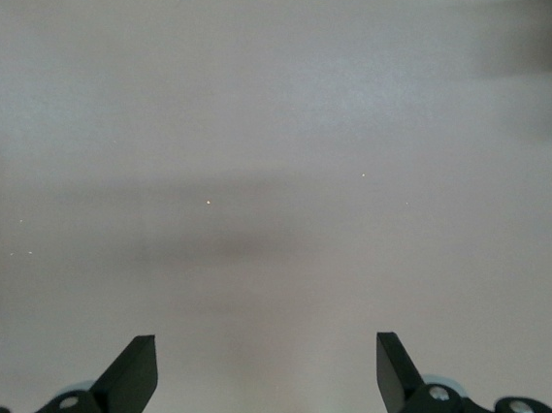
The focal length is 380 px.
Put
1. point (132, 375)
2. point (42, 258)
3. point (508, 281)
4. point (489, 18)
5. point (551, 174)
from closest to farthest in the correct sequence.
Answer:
point (132, 375) < point (489, 18) < point (551, 174) < point (508, 281) < point (42, 258)

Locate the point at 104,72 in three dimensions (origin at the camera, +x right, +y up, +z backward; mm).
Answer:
(-257, 202, -569)

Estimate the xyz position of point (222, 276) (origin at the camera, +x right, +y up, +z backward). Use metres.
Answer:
(-0.087, -0.115, -0.620)

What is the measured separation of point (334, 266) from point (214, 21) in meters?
0.412

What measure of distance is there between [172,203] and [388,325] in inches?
16.00

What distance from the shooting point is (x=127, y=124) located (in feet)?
1.909

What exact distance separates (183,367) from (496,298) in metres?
0.540

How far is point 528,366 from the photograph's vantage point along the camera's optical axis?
0.615 metres

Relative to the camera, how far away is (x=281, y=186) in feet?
1.916

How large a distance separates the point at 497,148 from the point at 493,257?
172 mm

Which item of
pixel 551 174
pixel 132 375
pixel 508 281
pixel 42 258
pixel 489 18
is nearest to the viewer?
pixel 132 375

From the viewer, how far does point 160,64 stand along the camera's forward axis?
561 mm

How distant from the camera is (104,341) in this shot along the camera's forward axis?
66.0cm

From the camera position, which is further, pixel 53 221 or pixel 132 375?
pixel 53 221

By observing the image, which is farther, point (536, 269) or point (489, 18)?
point (536, 269)

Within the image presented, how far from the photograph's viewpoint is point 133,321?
64.8 centimetres

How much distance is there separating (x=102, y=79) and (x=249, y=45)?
22.9 centimetres

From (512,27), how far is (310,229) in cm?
41.3

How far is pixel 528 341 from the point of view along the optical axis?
1.989 ft

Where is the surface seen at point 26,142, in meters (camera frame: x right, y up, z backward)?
(-0.390, 0.101, -0.599)

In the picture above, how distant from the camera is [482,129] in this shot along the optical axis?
54.5 cm

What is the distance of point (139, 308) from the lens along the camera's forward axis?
2.108 ft

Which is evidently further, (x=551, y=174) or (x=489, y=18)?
(x=551, y=174)
